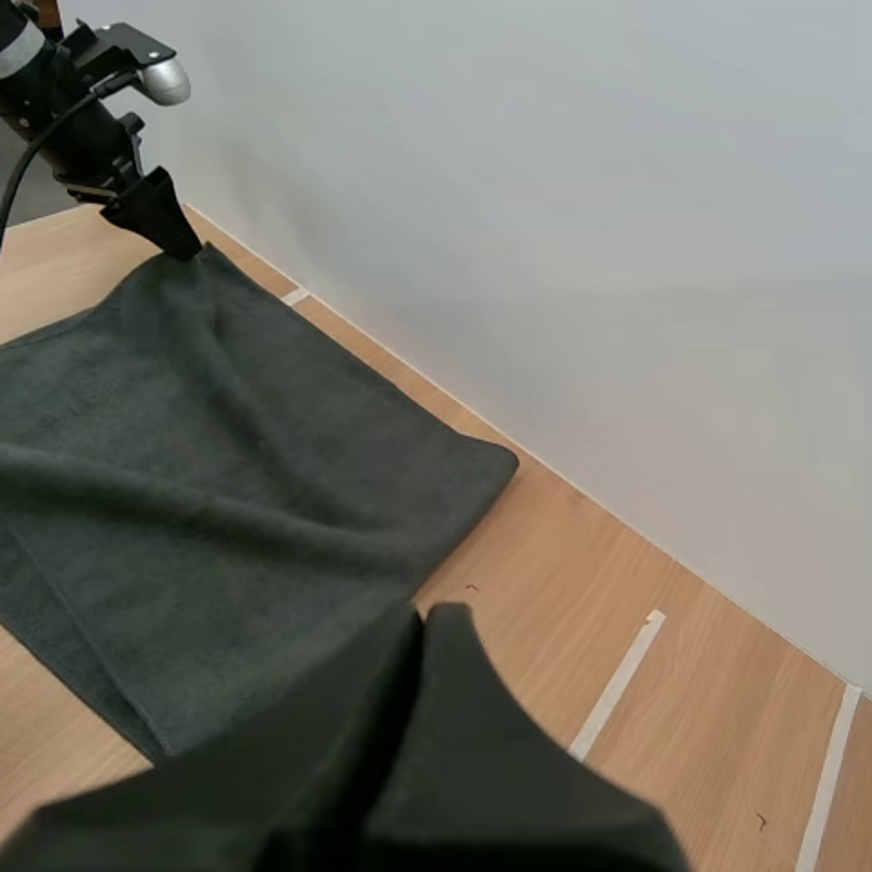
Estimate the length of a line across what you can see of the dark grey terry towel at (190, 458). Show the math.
Physical size ≈ 34.3 cm
Opposite edges: (22, 641), (312, 326)
Apparent size = sqrt((312 - 22)^2 + (641 - 326)^2) = 428 px
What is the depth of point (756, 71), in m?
0.379
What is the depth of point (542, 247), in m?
0.519
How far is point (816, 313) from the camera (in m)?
0.430
